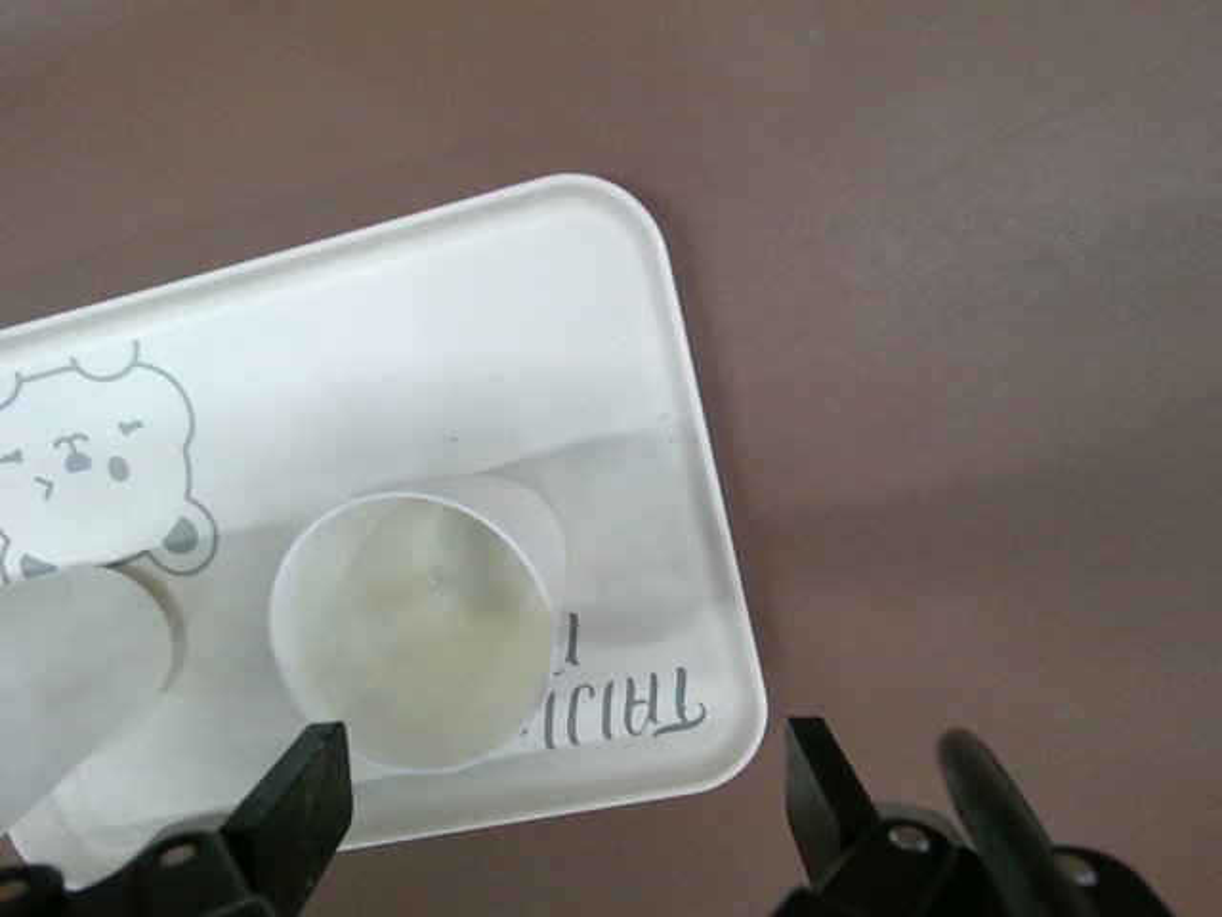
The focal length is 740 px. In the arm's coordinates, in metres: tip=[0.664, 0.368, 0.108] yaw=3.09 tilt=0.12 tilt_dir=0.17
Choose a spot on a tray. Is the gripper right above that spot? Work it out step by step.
Tray: at (493, 333)
Going straight down, the gripper lands at: (616, 583)
Offset right in the image ≈ -0.042 m
Offset up in the image ≈ 0.091 m
Image right, in the arm's axes = (cos(yaw), sin(yaw)) = (cos(3.09), sin(3.09)) = (-0.999, 0.052)
Image up, in the arm's axes = (-sin(yaw), cos(yaw)) = (-0.052, -0.999)
Move = offset right · image right + offset up · image up = -0.042 · (-0.999, 0.052) + 0.091 · (-0.052, -0.999) = (0.037, -0.093) m
New position = tip + move = (0.664, 0.368) + (0.037, -0.093) = (0.701, 0.275) m
Distance to move = √(0.037² + (-0.093)²) = 0.100 m
Lined up (within 0.02 m)? 0.100 ≥ 0.02, so no
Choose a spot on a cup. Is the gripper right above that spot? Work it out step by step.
Cup: at (417, 597)
Going straight down, the gripper lands at: (616, 583)
Offset right in the image ≈ -0.074 m
Offset up in the image ≈ -0.004 m
Image right, in the arm's axes = (cos(yaw), sin(yaw)) = (cos(3.09), sin(3.09)) = (-0.999, 0.052)
Image up, in the arm's axes = (-sin(yaw), cos(yaw)) = (-0.052, -0.999)
Move = offset right · image right + offset up · image up = -0.074 · (-0.999, 0.052) + (-0.004) · (-0.052, -0.999) = (0.074, 0.000) m
New position = tip + move = (0.664, 0.368) + (0.074, 0.000) = (0.738, 0.368) m
Distance to move = √(0.074² + 0.000²) = 0.074 m
Lined up (within 0.02 m)? 0.074 ≥ 0.02, so no
